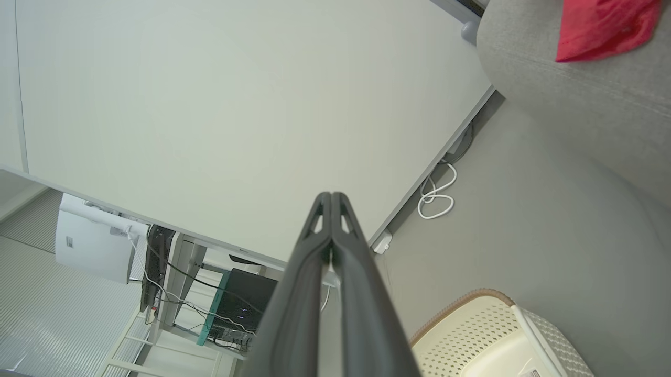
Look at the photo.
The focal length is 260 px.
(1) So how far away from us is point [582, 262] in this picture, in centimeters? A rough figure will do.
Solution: 42 centimeters
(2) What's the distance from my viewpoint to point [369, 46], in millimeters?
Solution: 620 millimeters
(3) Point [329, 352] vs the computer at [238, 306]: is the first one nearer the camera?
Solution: Yep
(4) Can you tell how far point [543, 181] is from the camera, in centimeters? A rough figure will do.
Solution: 53 centimeters
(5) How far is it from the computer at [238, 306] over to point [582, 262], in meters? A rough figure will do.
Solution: 1.86 meters
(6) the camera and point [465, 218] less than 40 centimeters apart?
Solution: Nope
